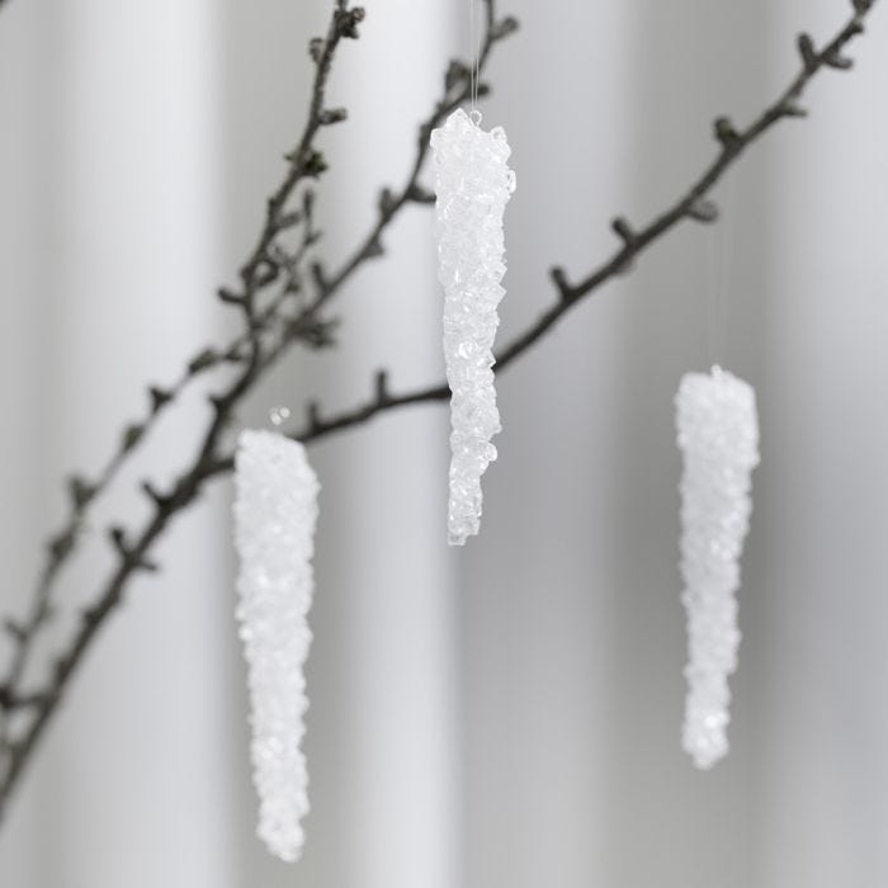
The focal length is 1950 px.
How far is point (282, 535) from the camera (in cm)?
54.4
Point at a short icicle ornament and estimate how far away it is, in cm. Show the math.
Position in the image: (470, 296)
Edge pixels: (462, 543), (473, 113)
Apparent size = √((473 - 462)² + (543 - 113)²) = 430 px
Physical size ≈ 11.8 cm
Distance from the camera = focal length · physical size / apparent size = 1950 · 11.8 / 430 = 53.5 cm
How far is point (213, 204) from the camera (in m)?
0.766
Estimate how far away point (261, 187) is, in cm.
77.0
